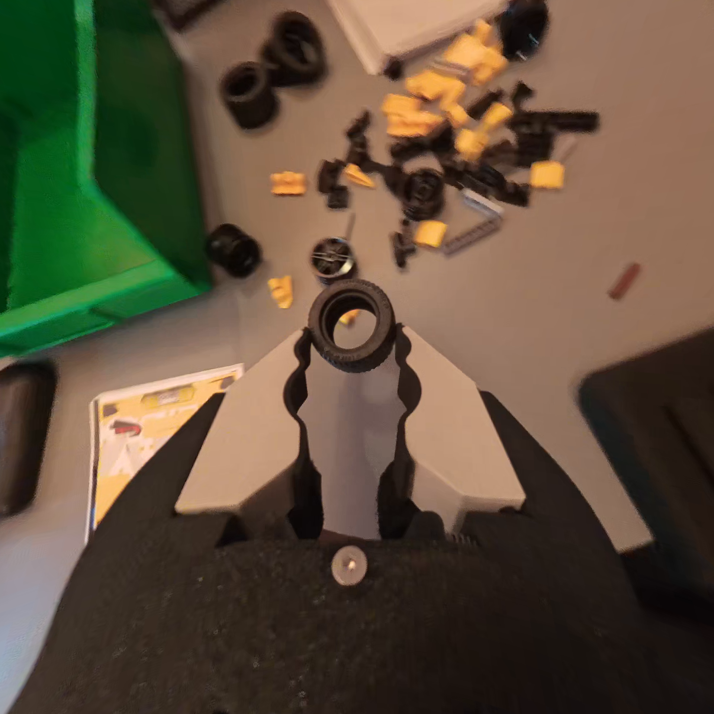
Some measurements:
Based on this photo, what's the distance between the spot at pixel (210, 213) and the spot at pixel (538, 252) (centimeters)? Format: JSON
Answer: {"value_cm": 24.5}
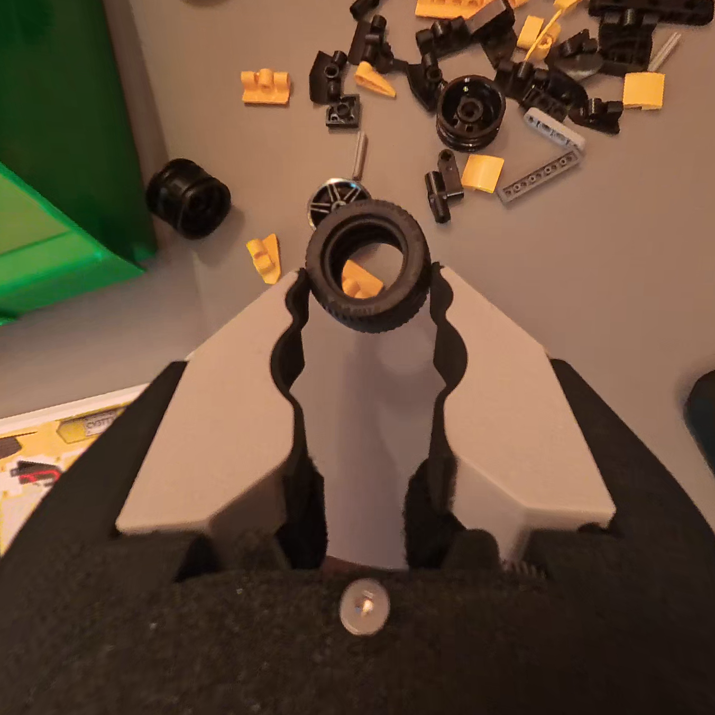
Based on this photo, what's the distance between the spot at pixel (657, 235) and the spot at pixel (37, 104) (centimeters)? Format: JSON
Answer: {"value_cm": 24.6}
